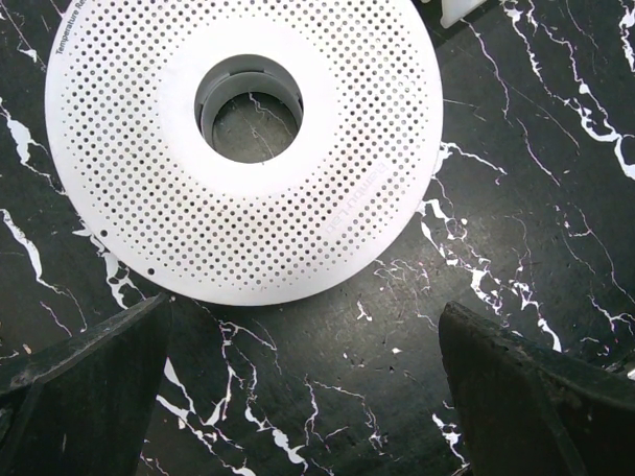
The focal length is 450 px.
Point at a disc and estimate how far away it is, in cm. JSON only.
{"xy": [345, 188], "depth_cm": 23.0}
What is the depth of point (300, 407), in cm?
30.2
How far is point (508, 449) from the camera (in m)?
0.098
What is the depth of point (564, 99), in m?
0.304
